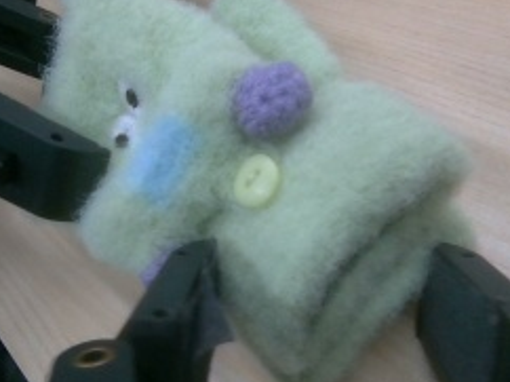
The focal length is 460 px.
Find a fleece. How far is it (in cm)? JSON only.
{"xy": [199, 89], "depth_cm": 9.0}
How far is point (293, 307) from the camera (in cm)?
8.4
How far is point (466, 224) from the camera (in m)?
0.11
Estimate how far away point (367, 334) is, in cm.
9.4
